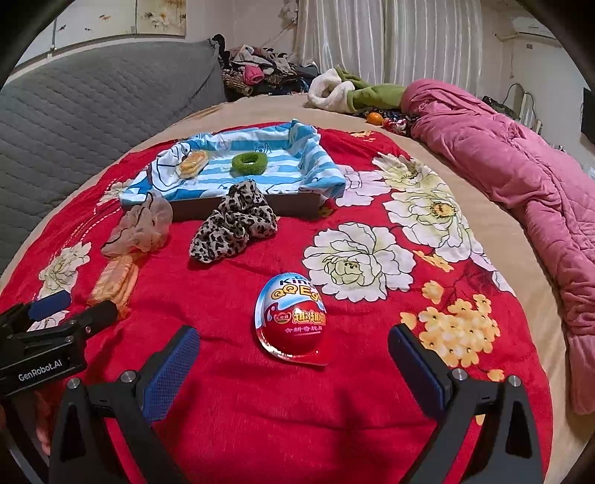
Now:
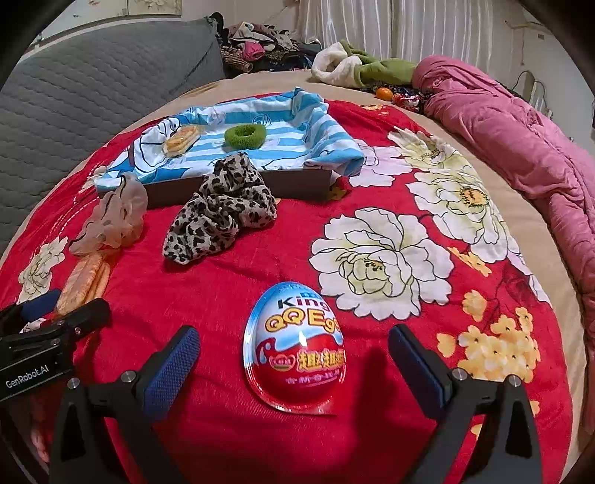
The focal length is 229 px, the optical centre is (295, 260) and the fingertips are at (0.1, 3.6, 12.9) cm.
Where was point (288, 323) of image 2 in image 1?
[287, 293]
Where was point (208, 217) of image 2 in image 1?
[227, 228]
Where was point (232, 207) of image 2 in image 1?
[244, 221]
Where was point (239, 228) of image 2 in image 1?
[249, 237]
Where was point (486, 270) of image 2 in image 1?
[448, 267]
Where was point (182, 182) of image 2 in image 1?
[200, 201]
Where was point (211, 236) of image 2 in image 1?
[229, 243]
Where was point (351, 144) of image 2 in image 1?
[336, 172]
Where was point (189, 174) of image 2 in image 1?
[206, 194]
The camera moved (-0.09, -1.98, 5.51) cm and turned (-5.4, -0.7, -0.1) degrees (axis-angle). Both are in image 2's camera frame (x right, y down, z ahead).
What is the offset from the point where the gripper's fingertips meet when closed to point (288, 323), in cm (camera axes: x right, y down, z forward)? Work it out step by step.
Same point in image 1: (287, 293)
Lens distortion: small
Corrected for the turn = (287, 293) rotated by (5.4, 0.7, 0.1) degrees = (290, 271)
Shift in y = 271 - 323 = -52 px
Pixels from centre = 271 - 260 = 11 px
Depth = (focal length * move down - pixels from centre * move ahead) / shift = (229 * (-1.98) - 11 * 5.51) / (-52) = (-453.42 - 60.61) / (-52) = -514.03 / (-52) = 9.9 cm
Right of the camera = (x - centre x) * depth / focal length = (288 - 295) * 9.9 / 229 = -0.3 cm
Down from the camera = (y - centre y) * depth / focal length = (323 - 260) * 9.9 / 229 = 2.7 cm
Offset = (right, down, depth) - fingertips = (-0.3, 2.7, 9.9) - (0.1, 3.6, 12.9) = (-0.4, -0.9, -3.0) cm
Would the fingertips close on that exact spot? maybe
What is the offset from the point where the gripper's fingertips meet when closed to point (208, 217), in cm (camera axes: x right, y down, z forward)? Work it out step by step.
Same point in image 1: (227, 228)
Lens distortion: small
Corrected for the turn = (227, 228) rotated by (5.4, 0.7, 0.1) degrees = (229, 206)
Shift in x = 229 - 208 = 21 px
Pixels from centre = 229 - 295 = -66 px
Depth = (focal length * move right - pixels from centre * move ahead) / shift = (229 * (-0.09) - (-66) * 5.51) / 21 = (-20.61 - (-363.66)) / 21 = 343.05 / 21 = 16.3 cm
Right of the camera: about -6.6 cm
Down from the camera: about -3.2 cm
Offset = (right, down, depth) - fingertips = (-6.6, -3.2, 16.3) - (0.1, 3.6, 12.9) = (-6.7, -6.8, 3.4) cm
Would the fingertips close on that exact spot? no
